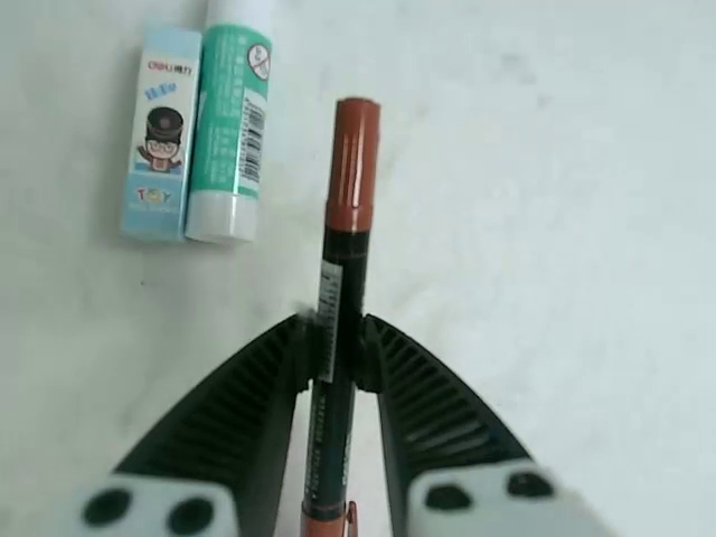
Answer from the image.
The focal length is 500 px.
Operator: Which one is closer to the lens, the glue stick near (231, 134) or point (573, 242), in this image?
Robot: That would be the glue stick near (231, 134).
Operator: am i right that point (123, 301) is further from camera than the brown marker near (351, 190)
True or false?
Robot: true
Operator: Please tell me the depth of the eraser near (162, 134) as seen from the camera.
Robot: Depth: 0.143 metres.
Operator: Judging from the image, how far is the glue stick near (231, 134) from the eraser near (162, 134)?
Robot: Around 0.019 metres, point to point.
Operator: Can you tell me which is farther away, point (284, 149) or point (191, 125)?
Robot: Farther: point (284, 149)
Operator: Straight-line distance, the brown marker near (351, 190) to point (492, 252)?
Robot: approx 0.083 metres
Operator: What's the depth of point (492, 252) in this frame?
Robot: It's roughly 0.187 metres from the lens.
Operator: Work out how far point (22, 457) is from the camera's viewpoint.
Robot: Maybe 0.145 metres.
